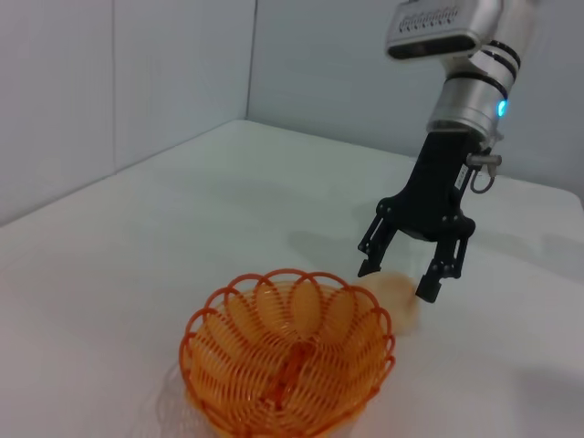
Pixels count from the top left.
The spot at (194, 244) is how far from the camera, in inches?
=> 22.5in
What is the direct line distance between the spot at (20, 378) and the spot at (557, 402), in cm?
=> 39.1cm
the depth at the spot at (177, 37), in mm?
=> 732mm
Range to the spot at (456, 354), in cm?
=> 46.6cm
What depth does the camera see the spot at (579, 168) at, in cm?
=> 87.4cm
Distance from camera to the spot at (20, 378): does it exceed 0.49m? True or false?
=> false
